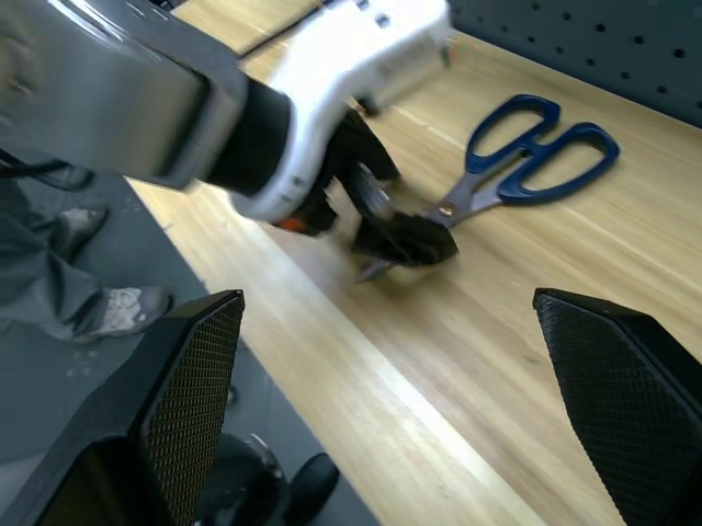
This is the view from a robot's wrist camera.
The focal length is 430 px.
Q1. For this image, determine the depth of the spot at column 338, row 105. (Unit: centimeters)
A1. 16.8 cm

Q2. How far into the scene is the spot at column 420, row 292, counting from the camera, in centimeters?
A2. 25.2 cm

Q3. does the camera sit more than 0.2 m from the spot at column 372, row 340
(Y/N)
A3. Y

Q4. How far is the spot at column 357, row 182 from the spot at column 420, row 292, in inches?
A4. 3.3 in

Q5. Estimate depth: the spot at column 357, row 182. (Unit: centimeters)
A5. 19.9 cm

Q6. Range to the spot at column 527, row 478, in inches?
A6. 7.7 in

